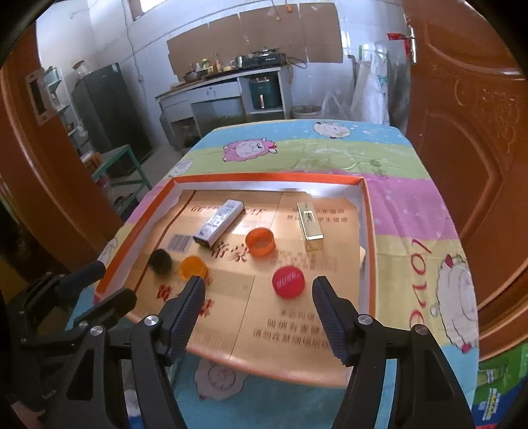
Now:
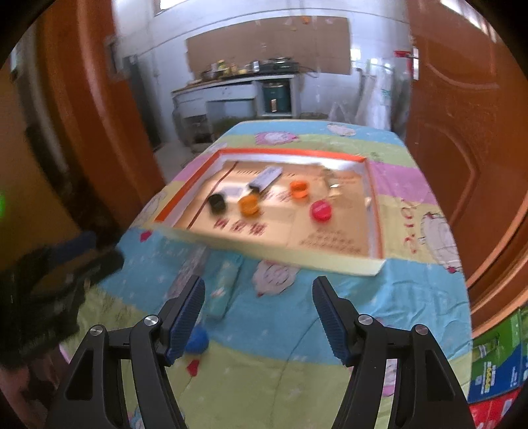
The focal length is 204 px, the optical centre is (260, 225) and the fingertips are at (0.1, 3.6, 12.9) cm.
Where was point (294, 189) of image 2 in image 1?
[252, 243]
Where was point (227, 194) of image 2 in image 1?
[174, 248]
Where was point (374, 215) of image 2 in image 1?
[369, 281]
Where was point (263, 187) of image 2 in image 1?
[214, 239]
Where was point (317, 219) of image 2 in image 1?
[281, 296]
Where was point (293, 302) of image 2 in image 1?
[242, 415]
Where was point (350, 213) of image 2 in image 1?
[335, 279]
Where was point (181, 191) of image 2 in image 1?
[125, 244]
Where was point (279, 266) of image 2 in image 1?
[224, 367]
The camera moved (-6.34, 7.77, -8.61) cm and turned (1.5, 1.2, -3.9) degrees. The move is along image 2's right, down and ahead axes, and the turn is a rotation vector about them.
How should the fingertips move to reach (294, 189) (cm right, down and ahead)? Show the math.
Same point in image 1: (252, 243)
Lens distortion: small
With the camera's turn undone = (252, 243) rotated by (-1.5, -1.2, 3.9) degrees = (246, 248)
Disparity in y = 248 − 189 = 59 px
Pixels from centre = 248 − 225 = 23 px
Depth = (focal length × move down − pixels from centre × move ahead) ÷ disparity = (204 × 7.77 − 23 × (-8.61)) ÷ 59 = (1585.08 − (-198.03)) ÷ 59 = 1783.11 ÷ 59 = 30.2 cm
Right of the camera ≈ 5.1 cm
Down from the camera ≈ -5.6 cm
From the fingertips = (right, down, depth) − fingertips = (5.1, -5.6, 30.2) − (0.1, 3.6, 12.9) = (5.0, -9.2, 17.3) cm
Between the fingers? no
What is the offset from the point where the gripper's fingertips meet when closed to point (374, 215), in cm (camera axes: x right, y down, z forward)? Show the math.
Same point in image 1: (369, 281)
Lens distortion: too large to triangulate
Depth ≈ 23.7 cm
Right of the camera ≈ 15.0 cm
Down from the camera ≈ -1.4 cm
From the fingertips = (right, down, depth) − fingertips = (15.0, -1.4, 23.7) − (0.1, 3.6, 12.9) = (14.9, -5.0, 10.8) cm
Between the fingers? no
